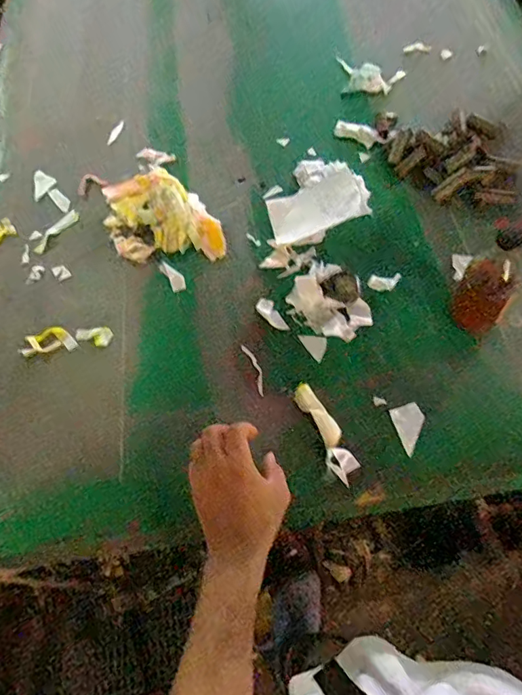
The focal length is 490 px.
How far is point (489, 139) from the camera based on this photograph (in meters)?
0.853

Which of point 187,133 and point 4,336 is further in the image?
point 187,133

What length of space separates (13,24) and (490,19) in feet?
3.465

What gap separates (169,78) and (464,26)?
1.949 ft

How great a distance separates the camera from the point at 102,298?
2.538 ft

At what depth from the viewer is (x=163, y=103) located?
3.236ft

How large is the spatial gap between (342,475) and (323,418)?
3.02 inches

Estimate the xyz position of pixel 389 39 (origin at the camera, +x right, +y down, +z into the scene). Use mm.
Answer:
(252, -604, 956)

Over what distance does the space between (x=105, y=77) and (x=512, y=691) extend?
1.215 m

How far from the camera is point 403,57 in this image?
38.60 inches

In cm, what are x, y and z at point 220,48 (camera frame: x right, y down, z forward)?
(-8.7, -64.4, 104.8)

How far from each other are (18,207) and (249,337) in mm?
514

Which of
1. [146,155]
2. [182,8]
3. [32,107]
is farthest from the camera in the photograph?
[182,8]

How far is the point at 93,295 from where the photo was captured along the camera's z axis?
0.778 meters

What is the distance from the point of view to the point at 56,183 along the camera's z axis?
2.948 ft

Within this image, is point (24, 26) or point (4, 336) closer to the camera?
point (4, 336)

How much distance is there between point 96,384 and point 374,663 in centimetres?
49.8

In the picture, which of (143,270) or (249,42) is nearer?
(143,270)

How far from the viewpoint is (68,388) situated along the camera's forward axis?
71.3cm

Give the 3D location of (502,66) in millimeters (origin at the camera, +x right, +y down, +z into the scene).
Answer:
(467, -542, 941)

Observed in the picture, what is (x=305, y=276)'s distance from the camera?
73.7 cm

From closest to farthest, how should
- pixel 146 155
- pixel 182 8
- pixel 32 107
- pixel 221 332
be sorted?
pixel 221 332, pixel 146 155, pixel 32 107, pixel 182 8

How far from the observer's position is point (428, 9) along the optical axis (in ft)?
3.158
